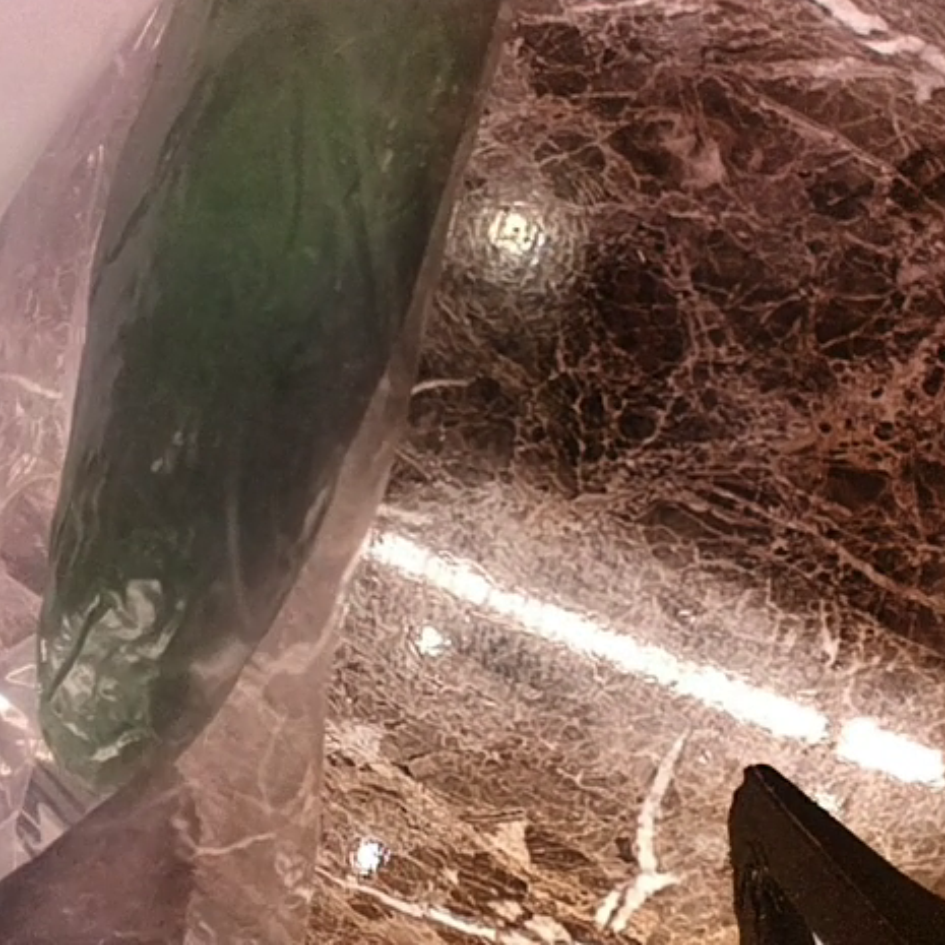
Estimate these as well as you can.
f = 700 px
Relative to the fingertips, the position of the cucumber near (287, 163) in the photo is higher.
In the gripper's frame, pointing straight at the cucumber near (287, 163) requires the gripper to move up.
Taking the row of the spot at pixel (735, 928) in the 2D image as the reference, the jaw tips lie above it.
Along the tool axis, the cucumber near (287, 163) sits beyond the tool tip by 12.4 cm.
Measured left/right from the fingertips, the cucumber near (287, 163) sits 4.7 cm left.
